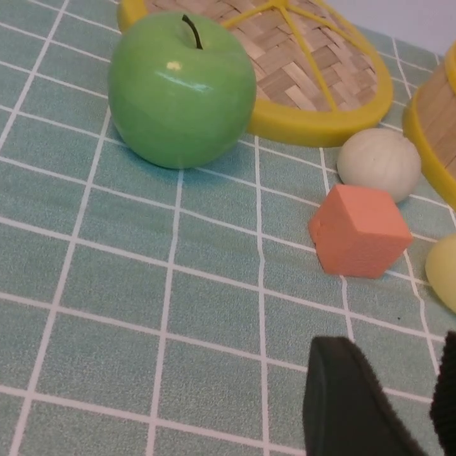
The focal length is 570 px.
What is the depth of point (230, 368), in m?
0.255
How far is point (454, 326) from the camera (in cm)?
32.5
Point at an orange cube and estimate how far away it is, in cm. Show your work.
Position in the image: (359, 228)
Endpoints: (309, 226), (412, 238)
Span in the image = sqrt((412 - 309)**2 + (238 - 226)**2) = 104 px
Physical span ~ 5.6 cm
Depth = focal length * physical span / span in the image = 570 * 5.6 / 104 = 30.7 cm
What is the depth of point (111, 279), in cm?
26.4
